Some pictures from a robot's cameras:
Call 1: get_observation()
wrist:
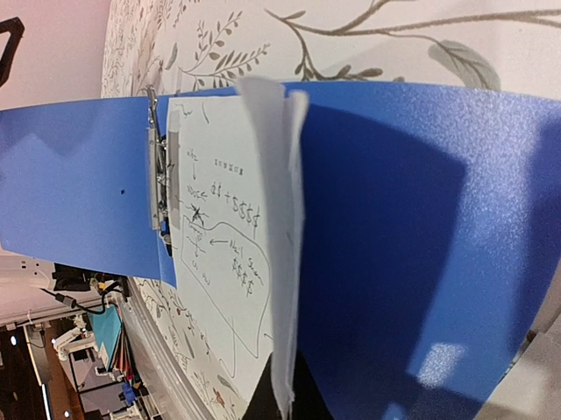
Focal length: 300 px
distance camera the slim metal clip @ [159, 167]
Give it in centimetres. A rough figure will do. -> 19
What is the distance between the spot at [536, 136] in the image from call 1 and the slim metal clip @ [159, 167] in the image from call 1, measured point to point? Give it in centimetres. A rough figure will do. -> 20
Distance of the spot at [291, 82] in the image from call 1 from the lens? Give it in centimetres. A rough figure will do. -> 10
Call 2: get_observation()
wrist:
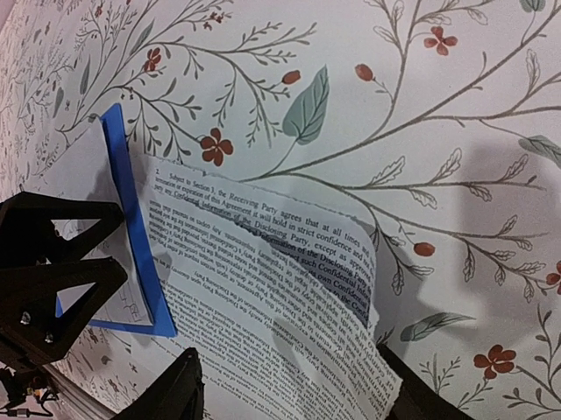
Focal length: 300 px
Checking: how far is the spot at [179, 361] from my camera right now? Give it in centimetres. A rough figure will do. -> 8
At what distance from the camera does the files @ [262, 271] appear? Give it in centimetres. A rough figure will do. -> 13
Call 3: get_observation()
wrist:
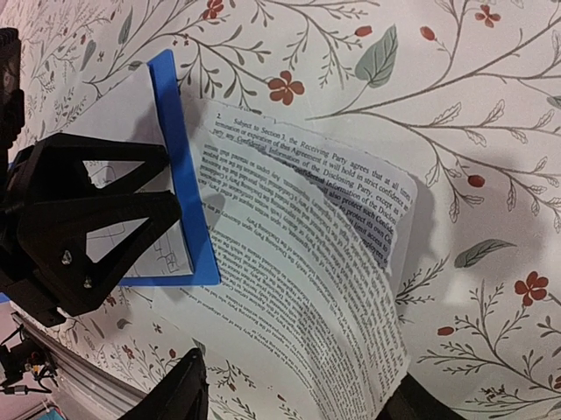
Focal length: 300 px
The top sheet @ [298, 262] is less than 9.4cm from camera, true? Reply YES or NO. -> NO.
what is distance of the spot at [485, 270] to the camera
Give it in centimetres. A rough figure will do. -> 12
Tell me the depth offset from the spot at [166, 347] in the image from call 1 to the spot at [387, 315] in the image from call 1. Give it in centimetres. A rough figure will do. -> -25
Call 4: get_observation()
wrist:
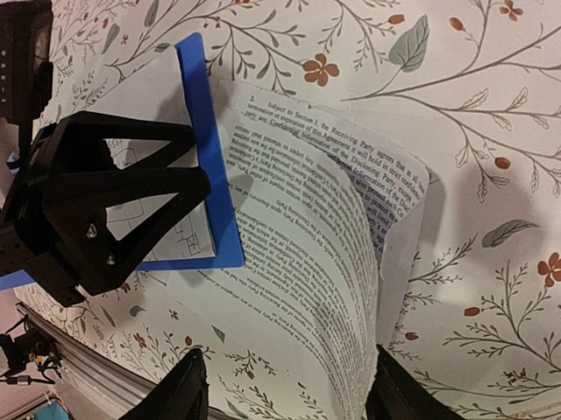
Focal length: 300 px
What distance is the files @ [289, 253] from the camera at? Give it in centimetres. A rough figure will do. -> 17
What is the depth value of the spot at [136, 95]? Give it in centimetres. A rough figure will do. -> 20
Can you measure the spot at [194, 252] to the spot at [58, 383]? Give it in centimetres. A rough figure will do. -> 75
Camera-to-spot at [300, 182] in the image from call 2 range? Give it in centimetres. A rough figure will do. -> 12
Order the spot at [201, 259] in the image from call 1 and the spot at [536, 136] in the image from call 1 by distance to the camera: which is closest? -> spot at [536, 136] in the image from call 1
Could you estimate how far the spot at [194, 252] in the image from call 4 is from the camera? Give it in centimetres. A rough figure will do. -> 20
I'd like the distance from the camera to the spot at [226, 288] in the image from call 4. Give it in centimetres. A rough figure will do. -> 20
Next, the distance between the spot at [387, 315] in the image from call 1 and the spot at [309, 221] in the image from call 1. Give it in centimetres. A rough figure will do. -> 4
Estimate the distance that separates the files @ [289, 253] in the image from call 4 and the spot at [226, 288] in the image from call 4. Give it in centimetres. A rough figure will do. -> 6
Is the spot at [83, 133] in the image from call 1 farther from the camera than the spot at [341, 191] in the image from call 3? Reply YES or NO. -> YES.
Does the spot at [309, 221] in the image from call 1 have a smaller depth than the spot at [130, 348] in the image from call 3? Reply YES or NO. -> YES.
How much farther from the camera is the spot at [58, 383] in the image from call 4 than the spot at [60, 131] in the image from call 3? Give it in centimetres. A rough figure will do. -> 28
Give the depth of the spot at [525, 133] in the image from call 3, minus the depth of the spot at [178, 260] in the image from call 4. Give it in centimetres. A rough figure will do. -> -11
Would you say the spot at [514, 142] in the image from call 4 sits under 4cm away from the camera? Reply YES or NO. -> NO.
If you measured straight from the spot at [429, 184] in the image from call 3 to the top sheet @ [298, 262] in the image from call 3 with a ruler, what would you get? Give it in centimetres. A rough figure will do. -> 7
